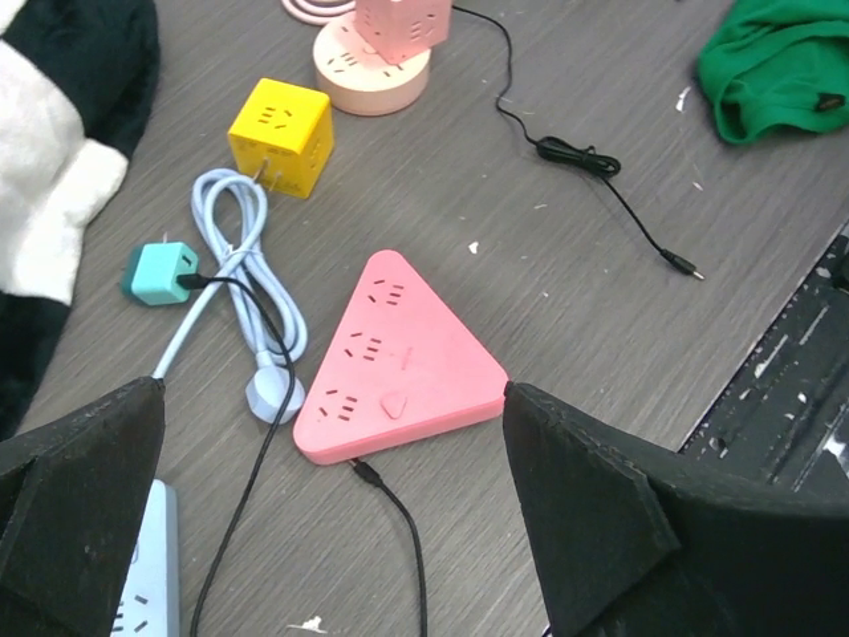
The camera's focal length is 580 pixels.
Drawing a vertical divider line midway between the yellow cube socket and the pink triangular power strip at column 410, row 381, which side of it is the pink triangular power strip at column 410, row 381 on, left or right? right
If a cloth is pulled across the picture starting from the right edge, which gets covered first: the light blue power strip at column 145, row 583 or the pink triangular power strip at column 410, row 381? the pink triangular power strip
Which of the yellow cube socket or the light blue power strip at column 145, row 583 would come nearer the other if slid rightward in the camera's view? the light blue power strip
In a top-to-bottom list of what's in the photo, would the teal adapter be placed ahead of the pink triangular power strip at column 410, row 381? yes
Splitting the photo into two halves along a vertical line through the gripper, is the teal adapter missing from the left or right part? right
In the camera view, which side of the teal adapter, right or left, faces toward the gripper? right
